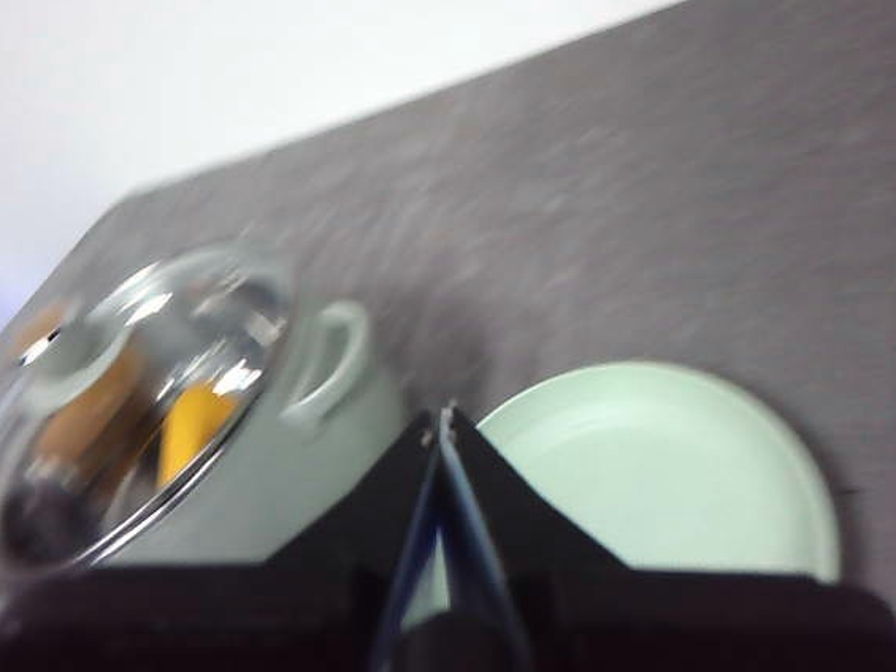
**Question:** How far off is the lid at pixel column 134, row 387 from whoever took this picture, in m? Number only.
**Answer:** 0.485

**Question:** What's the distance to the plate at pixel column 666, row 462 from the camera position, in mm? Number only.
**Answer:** 362

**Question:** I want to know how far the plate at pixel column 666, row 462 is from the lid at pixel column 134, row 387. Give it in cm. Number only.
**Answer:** 34.4

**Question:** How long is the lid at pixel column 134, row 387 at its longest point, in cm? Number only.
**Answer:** 22.0

